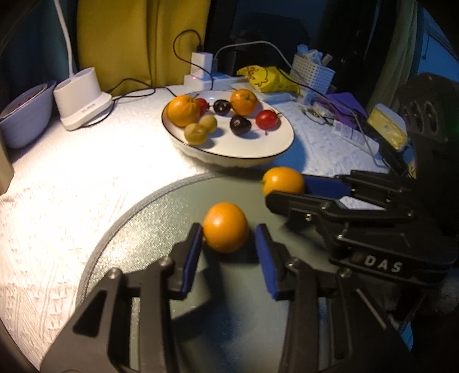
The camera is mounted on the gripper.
Pushing a blind up over this picture from the bottom, which disappears first: the orange seen at x=225, y=231 or the red tomato seen at x=266, y=119? the orange
With only the camera's flash as light, would the orange seen at x=225, y=231 receive more flash light than the red tomato seen at x=266, y=119? yes
